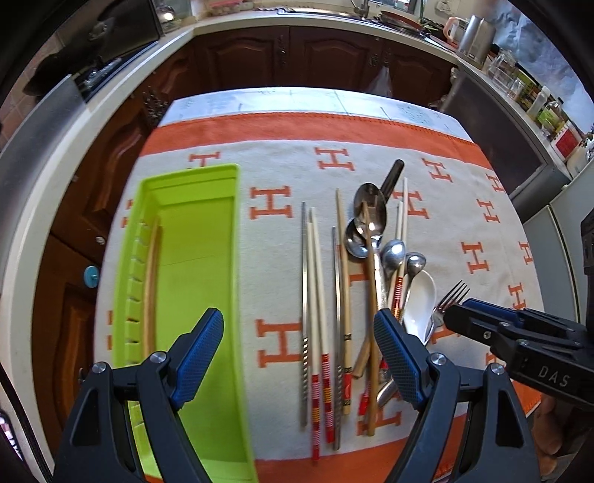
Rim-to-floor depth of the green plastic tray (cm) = 4
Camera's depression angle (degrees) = 64
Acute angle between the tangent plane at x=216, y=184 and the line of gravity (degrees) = 13
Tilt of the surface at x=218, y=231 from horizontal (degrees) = 2
